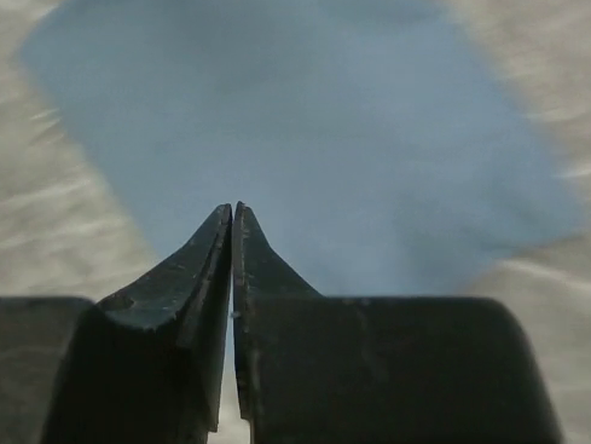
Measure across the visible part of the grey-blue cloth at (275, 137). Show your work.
True span ≈ 23.1 cm
Opposite edges: (145, 235), (444, 12)
Span in pixels = √((444 - 145)² + (235 - 12)²) = 373 px
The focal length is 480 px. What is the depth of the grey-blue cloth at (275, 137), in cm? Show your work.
Distance = focal length · true span / span in pixels = 480 · 23.1 / 373 = 29.7 cm
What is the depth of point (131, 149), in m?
0.315
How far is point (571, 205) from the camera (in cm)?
26.4
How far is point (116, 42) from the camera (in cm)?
31.8
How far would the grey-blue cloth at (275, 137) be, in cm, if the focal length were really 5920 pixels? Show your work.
Distance = focal length · true span / span in pixels = 5920 · 23.1 / 373 = 366.6 cm
